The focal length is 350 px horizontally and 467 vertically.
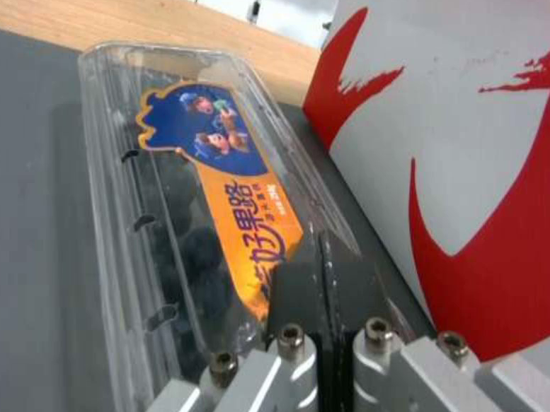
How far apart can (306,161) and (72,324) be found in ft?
0.629

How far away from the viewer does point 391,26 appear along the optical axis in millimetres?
244

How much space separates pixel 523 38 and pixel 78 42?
11.43 inches

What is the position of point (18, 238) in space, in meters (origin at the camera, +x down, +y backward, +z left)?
(0.010, -0.139, 0.102)

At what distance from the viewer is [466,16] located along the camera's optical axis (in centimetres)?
19.2

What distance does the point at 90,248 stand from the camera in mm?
149

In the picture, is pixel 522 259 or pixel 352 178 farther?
pixel 352 178

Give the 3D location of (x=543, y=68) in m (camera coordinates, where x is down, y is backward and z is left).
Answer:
(-0.048, -0.155, -0.125)

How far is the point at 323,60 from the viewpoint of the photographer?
0.324m

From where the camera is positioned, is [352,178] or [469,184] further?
[352,178]

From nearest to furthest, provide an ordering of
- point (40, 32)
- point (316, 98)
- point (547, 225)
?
point (547, 225) → point (40, 32) → point (316, 98)

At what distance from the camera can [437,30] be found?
0.209m

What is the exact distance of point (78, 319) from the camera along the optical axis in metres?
0.126

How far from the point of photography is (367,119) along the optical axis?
26.6 centimetres

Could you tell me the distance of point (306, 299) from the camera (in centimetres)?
11.5

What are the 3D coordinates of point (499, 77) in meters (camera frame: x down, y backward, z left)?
(-0.050, -0.174, -0.116)

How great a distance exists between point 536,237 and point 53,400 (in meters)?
0.201

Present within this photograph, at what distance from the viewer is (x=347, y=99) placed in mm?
289

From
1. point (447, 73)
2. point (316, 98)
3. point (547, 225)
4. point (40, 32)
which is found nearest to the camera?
point (547, 225)

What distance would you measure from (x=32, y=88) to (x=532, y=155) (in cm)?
27.2

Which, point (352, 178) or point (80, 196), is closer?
point (80, 196)

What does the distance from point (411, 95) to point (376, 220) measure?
0.230ft

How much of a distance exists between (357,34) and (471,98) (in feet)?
0.385
